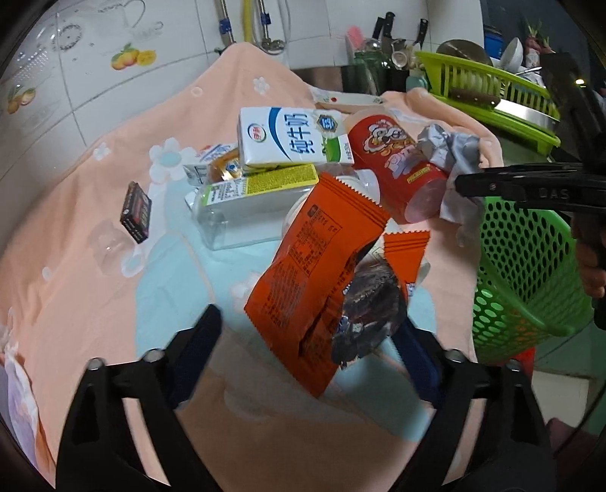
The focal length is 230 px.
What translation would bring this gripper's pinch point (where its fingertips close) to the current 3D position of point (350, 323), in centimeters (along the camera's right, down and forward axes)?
(2.0, 0.0, -3.3)

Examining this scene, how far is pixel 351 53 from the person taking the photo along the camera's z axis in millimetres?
562

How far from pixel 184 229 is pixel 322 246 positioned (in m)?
0.204

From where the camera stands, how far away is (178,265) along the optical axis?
8.32 inches

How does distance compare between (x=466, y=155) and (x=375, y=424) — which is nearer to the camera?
(x=375, y=424)

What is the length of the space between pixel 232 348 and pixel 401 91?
76.7 centimetres

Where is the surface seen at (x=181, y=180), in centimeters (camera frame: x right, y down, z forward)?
(-21.3, -11.0, 35.4)

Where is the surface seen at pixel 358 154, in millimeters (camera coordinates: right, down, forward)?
(53, -89, 215)

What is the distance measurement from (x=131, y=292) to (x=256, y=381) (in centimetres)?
16.8

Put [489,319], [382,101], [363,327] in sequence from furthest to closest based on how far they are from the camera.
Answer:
1. [382,101]
2. [489,319]
3. [363,327]

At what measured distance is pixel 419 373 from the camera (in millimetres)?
69

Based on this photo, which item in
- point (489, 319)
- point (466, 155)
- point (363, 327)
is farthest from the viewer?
point (489, 319)

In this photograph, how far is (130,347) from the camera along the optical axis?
5.80 inches

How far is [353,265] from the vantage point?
3.98 inches

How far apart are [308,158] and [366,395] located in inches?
7.48

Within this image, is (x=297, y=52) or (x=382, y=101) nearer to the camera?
(x=382, y=101)

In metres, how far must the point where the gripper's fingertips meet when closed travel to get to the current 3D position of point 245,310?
0.060

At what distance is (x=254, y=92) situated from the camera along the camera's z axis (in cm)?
41.5

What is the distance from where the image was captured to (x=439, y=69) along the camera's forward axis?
359mm

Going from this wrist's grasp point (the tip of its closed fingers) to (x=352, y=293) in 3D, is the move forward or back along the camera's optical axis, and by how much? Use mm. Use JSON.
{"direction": "back", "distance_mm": 32}

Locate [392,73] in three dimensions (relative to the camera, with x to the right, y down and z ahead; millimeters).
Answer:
(270, -527, 544)

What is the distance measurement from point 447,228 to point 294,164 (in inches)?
6.25

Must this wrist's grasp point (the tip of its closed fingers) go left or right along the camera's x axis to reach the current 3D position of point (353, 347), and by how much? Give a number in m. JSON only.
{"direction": "right", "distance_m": 0.023}

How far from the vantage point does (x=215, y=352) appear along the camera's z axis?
14.6 centimetres

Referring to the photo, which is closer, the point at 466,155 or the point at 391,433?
the point at 391,433

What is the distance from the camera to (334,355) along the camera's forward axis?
0.344 ft

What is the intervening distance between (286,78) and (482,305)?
59.7 centimetres
